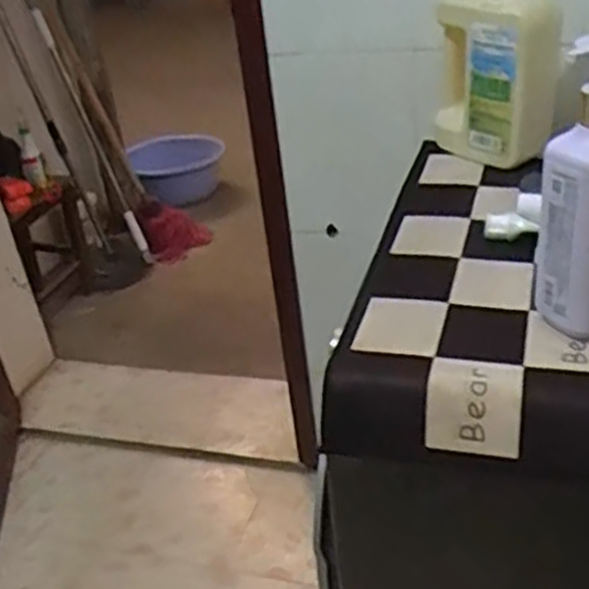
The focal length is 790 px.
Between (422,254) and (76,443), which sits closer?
(422,254)

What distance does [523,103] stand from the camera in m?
0.993

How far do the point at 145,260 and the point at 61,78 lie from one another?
61.4 cm

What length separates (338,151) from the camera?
4.377 feet

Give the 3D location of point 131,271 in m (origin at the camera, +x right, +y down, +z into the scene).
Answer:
(-0.529, -0.075, 2.573)

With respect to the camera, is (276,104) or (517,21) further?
(276,104)

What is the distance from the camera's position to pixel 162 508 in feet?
5.520

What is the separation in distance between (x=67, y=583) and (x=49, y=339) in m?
0.900

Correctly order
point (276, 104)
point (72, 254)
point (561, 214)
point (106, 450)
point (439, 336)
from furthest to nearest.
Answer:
point (72, 254) > point (106, 450) > point (276, 104) > point (439, 336) > point (561, 214)

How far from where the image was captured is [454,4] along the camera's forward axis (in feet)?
3.169

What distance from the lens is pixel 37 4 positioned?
2212 mm

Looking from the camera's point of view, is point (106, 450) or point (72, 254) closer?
point (106, 450)

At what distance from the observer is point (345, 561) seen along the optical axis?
2.911ft

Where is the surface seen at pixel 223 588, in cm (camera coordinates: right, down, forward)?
(-13.6, 56.3, 149.4)

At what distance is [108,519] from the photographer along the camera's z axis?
1.661m

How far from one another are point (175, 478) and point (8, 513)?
0.364 m

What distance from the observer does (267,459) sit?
1828 mm

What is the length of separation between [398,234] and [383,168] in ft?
1.457

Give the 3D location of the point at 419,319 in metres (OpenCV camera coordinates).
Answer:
(0.123, 0.025, 0.775)

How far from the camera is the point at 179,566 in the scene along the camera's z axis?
5.099ft

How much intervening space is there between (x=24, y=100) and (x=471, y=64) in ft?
4.877

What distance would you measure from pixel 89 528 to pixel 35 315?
693 millimetres

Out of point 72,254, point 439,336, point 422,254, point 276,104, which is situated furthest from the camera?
point 72,254
